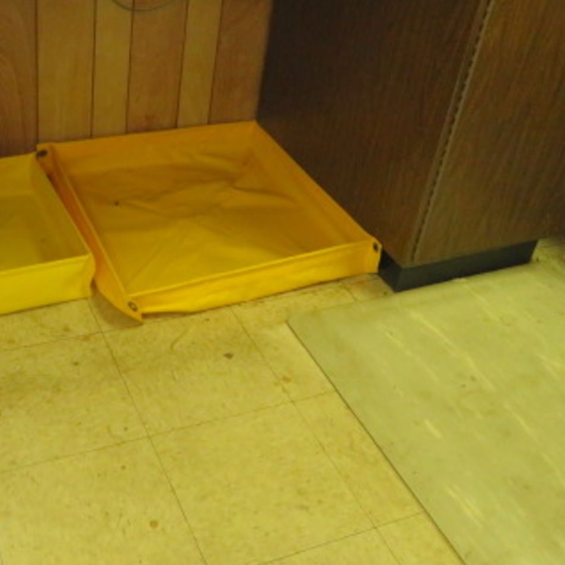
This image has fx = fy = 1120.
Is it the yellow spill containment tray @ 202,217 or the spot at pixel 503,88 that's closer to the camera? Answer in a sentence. Out of the yellow spill containment tray @ 202,217 and the spot at pixel 503,88, closest to the camera is the spot at pixel 503,88.
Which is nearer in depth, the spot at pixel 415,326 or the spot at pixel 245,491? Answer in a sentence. Checking the spot at pixel 415,326 against the spot at pixel 245,491, the one with less depth is the spot at pixel 245,491.
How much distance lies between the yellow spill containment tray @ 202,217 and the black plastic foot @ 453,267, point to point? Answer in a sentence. The Euclidean distance from the yellow spill containment tray @ 202,217 to the black plastic foot @ 453,267 measures 1.7 ft.
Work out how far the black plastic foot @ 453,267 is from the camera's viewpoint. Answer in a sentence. Measured from the camera, the black plastic foot @ 453,267 is 7.4 ft away.
